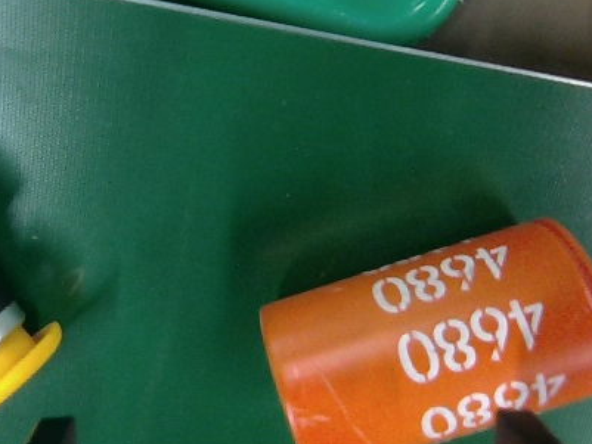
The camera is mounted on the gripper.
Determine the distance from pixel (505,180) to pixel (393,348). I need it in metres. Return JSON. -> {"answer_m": 0.062}
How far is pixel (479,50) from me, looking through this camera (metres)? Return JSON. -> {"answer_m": 0.255}
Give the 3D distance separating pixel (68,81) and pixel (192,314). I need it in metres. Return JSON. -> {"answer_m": 0.076}
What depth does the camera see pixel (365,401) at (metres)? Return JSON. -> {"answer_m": 0.170}
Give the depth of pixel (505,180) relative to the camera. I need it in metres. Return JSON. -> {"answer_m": 0.198}
